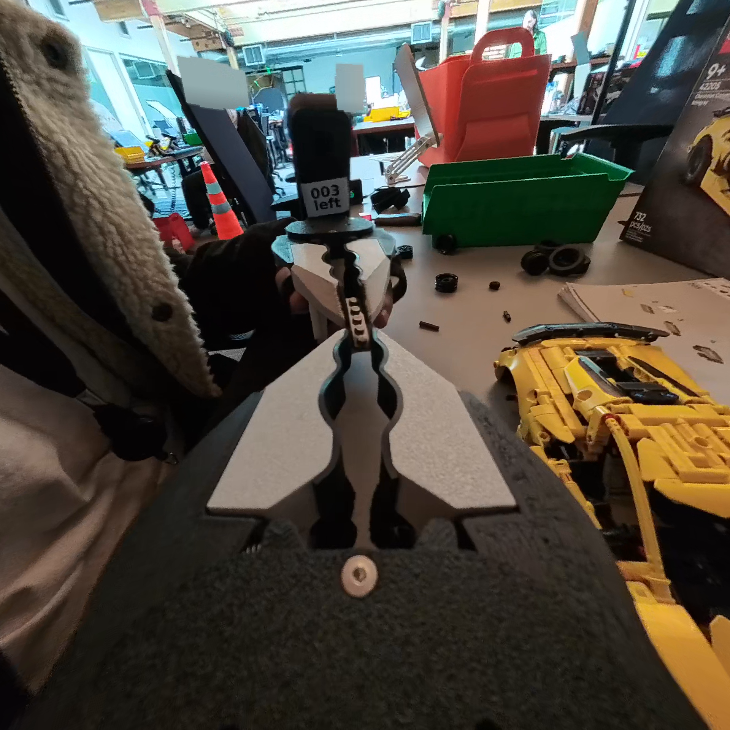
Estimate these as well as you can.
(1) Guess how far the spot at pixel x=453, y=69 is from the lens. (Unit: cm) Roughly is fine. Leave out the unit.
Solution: 81
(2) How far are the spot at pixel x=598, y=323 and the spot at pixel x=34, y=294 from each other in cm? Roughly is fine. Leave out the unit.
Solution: 40
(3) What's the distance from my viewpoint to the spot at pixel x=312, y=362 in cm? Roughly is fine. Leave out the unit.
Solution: 11
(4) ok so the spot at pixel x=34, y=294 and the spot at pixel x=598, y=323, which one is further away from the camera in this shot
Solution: spot at pixel x=598, y=323
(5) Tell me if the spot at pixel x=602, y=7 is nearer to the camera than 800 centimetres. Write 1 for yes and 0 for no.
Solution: 1
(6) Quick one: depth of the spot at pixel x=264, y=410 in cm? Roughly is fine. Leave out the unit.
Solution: 9
